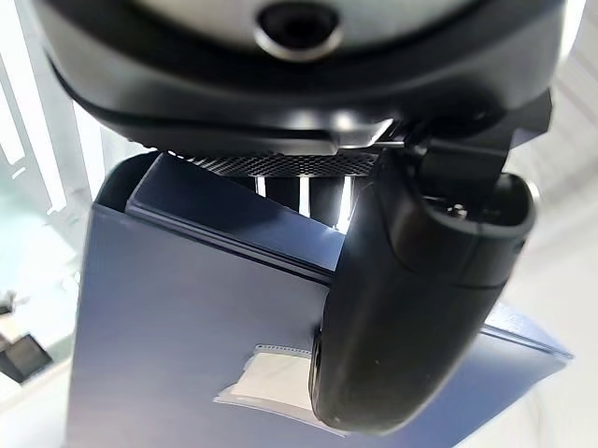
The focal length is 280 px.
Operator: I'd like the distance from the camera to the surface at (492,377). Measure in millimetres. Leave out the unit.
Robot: 140
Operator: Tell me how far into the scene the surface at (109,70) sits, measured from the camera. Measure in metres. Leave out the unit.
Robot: 0.051
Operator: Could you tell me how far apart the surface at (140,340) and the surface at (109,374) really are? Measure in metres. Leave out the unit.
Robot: 0.035
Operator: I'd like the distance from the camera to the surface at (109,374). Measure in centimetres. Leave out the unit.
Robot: 13.5
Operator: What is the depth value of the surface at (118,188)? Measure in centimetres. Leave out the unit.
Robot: 8.9
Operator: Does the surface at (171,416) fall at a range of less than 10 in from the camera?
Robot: yes
